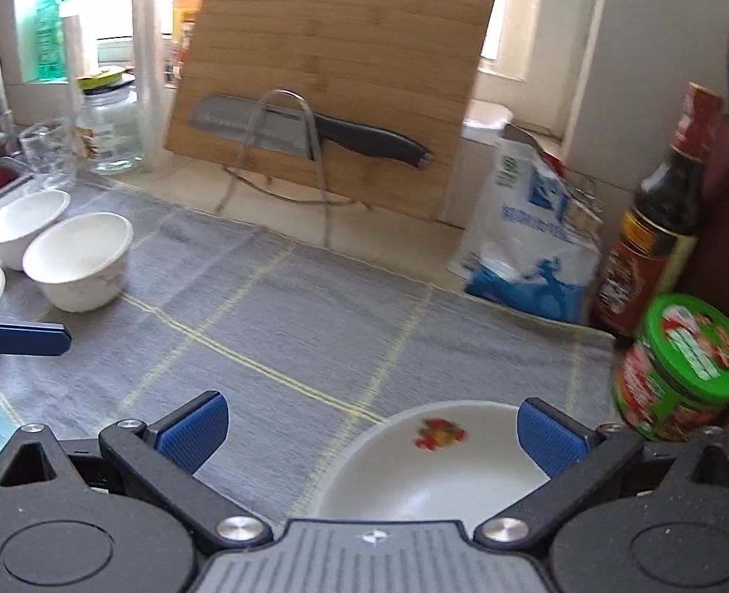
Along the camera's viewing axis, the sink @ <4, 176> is 602 mm out.
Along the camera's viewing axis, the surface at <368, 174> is 420 mm out.
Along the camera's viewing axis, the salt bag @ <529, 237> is 380 mm out.
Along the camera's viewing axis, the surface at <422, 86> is 385 mm out.
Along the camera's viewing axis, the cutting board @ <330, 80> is 414 mm out.
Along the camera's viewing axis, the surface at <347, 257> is 442 mm out.
